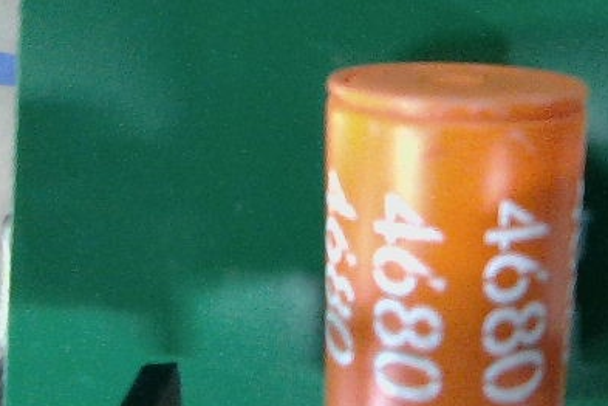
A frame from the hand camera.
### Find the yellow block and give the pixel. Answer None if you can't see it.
None

### Estimate the vertical offset, in the gripper frame, from the end-effector axis to the orange cylinder located at (454, 267). (Unit: cm)
Answer None if you can't see it.
up by 3.8 centimeters

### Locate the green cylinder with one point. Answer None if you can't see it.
None

